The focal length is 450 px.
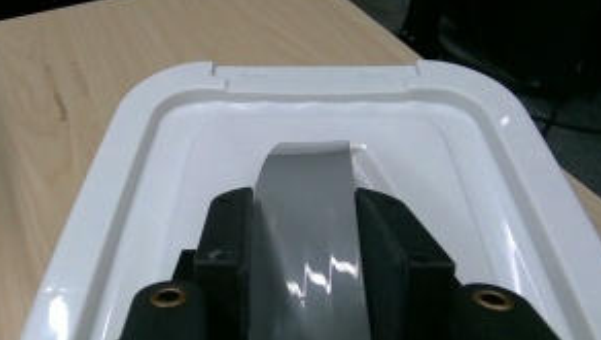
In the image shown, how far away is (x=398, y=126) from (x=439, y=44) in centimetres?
158.9

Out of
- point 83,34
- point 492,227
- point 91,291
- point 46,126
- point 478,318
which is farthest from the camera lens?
point 83,34

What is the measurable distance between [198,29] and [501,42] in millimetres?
1380

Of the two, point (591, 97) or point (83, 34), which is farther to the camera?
point (591, 97)

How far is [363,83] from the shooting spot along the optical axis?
203 millimetres

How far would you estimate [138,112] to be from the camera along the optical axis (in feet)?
0.585

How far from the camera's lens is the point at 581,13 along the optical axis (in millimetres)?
1418

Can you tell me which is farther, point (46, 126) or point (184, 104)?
point (46, 126)

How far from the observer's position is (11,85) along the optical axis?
394 mm

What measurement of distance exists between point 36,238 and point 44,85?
0.579 feet

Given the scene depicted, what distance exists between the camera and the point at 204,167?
169mm

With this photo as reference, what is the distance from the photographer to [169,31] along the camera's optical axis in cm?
47.1

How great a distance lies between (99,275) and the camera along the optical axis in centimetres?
11.7

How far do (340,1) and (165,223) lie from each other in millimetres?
458

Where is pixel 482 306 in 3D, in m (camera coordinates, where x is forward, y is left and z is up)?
(0.069, -0.027, -0.021)

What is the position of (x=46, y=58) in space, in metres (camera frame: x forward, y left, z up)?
(0.426, 0.252, 0.111)

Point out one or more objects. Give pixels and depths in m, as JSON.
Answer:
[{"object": "grey handle", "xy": [307, 244], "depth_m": 0.092}]

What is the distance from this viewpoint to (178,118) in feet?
0.612
